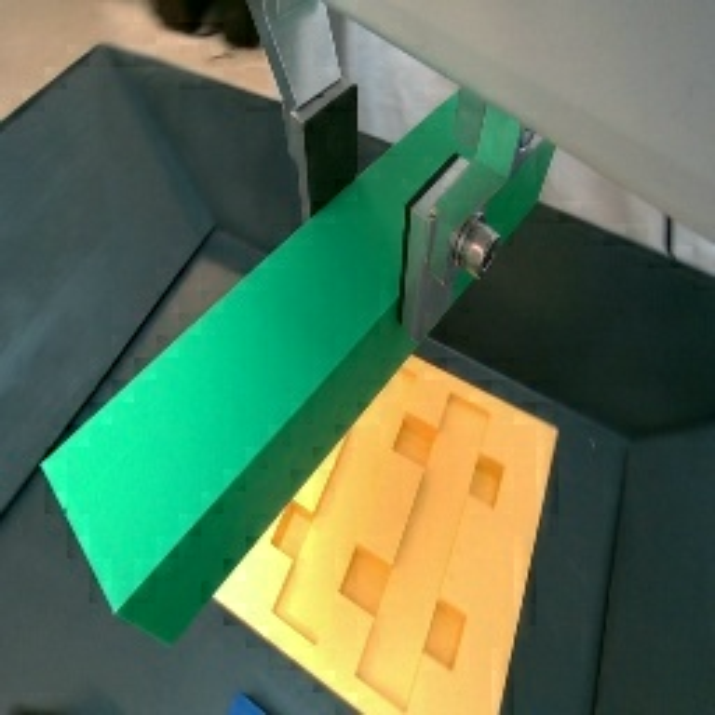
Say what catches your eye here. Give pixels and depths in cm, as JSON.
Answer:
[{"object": "board", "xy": [448, 518], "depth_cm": 37.4}]

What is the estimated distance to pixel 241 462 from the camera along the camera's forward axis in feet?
0.342

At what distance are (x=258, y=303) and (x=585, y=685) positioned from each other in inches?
15.15

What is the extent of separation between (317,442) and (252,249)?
0.481 meters

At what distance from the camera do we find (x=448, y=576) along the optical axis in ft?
1.127

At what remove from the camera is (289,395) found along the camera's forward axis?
11.2cm

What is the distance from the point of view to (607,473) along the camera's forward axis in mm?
431

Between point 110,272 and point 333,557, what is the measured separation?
14.32 inches

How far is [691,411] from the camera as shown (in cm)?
39.1

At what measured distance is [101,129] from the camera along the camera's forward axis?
1.686 feet

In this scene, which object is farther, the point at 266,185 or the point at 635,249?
the point at 266,185

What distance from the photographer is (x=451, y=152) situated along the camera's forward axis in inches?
6.07

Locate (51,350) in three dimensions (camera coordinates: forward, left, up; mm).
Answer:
(464, 320, 5)

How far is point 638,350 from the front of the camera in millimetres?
387

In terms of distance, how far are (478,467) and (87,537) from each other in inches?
14.07

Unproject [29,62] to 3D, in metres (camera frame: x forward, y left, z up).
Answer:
(0.593, 0.439, 0.303)

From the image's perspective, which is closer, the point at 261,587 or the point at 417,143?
the point at 417,143

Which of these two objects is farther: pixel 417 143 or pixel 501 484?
pixel 501 484
